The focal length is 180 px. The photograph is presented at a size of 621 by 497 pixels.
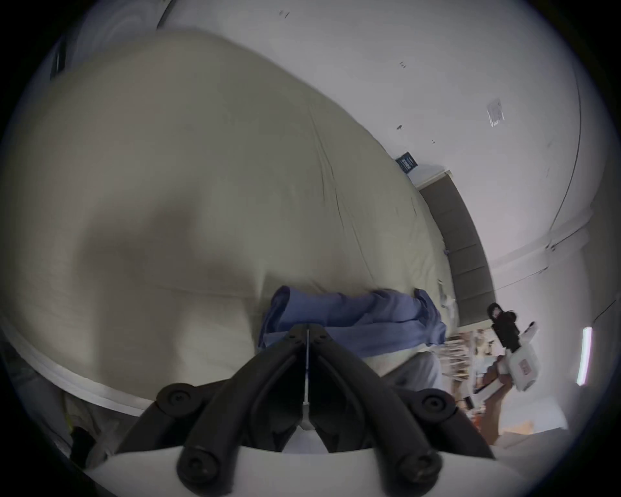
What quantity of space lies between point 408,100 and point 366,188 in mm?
877

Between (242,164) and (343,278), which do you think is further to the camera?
(343,278)

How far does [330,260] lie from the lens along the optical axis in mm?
276

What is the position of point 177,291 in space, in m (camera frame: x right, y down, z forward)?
(-0.118, 0.037, 0.131)

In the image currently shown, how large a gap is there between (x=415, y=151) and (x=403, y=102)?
412 millimetres

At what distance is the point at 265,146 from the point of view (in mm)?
271

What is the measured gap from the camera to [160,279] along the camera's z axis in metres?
0.124

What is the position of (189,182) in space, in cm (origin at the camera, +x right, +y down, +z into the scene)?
(-13.7, -7.5, 16.9)

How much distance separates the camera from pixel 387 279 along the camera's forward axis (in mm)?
386

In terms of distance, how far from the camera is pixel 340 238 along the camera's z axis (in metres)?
0.314

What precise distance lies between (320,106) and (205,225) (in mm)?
649

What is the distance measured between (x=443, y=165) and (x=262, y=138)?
5.077 feet

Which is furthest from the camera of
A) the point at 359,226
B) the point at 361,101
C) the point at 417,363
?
the point at 361,101

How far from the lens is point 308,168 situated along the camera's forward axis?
32.6cm

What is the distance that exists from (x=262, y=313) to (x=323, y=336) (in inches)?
4.22

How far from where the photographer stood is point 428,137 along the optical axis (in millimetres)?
957

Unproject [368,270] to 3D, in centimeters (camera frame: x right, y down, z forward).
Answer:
(10.9, 4.1, 33.9)

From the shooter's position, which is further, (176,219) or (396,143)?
(396,143)

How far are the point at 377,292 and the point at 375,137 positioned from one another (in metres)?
1.129

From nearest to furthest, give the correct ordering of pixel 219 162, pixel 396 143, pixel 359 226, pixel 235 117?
pixel 219 162
pixel 235 117
pixel 359 226
pixel 396 143

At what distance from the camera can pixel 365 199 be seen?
0.448 m

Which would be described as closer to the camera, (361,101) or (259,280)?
(259,280)

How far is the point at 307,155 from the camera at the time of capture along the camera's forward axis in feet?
1.121
